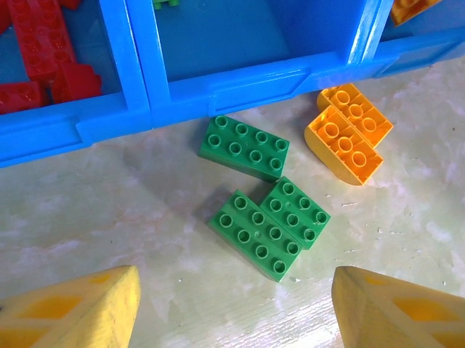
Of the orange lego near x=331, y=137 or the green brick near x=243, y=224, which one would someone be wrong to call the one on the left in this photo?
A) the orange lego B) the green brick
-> A) the orange lego
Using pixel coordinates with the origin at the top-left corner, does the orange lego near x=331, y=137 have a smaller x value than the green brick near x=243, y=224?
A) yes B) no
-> B) no
